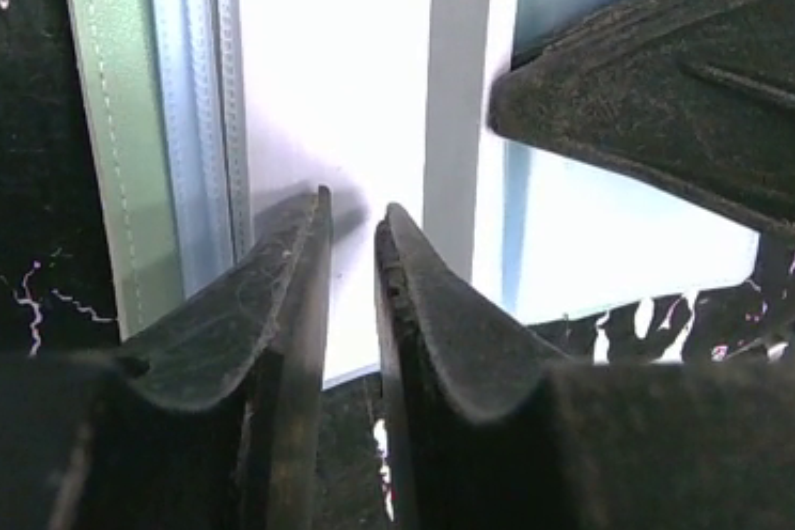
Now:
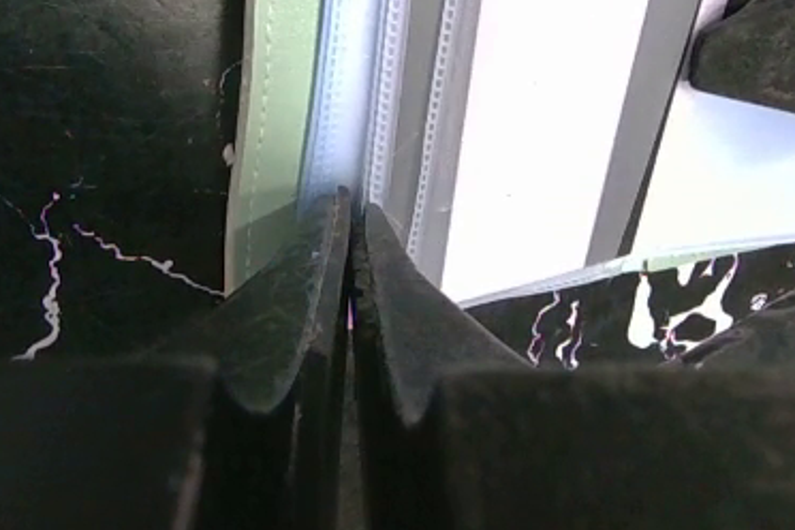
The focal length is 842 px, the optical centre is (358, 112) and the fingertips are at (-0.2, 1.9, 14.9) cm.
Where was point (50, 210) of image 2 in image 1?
[31, 277]
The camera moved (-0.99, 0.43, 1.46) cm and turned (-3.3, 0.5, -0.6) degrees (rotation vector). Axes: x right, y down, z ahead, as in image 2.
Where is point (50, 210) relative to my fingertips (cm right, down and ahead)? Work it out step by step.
Match in image 1: (31, 277)
Lens distortion: small
Corrected for the turn = (31, 277) rotated by (3.3, -0.5, 0.6) degrees = (24, 224)
Shift in x = 24 - 50 = -26 px
Pixels from centre = 24 - 358 = -334 px
Depth = (focal length · move right - pixels from centre · move ahead) / shift = (842 · (-0.99) - (-334) · 1.46) / (-26) = (-833.58 - (-487.64)) / (-26) = -345.94 / (-26) = 13.3 cm
Right of the camera = (x - centre x) · depth / focal length = (50 - 358) · 13.3 / 842 = -4.9 cm
Down from the camera = (y - centre y) · depth / focal length = (210 - 112) · 13.3 / 842 = 1.5 cm
From the fingertips = (right, down, depth) - fingertips = (-4.9, 1.5, 13.3) - (-0.2, 1.9, 14.9) = (-4.7, -0.4, -1.6) cm
Would the fingertips close on that exact spot? maybe
